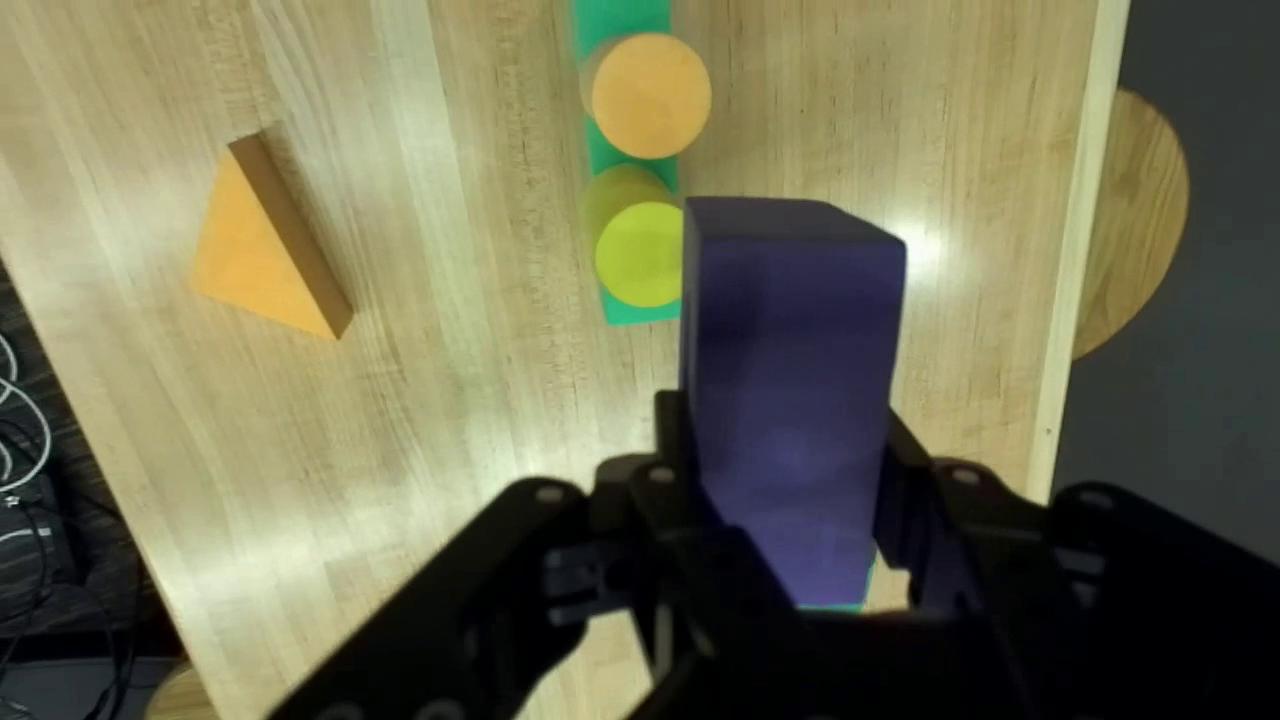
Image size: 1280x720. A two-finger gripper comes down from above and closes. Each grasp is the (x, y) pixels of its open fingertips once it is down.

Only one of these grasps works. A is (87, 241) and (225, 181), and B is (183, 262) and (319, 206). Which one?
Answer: B

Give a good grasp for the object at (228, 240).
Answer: [[183, 244], [356, 263]]

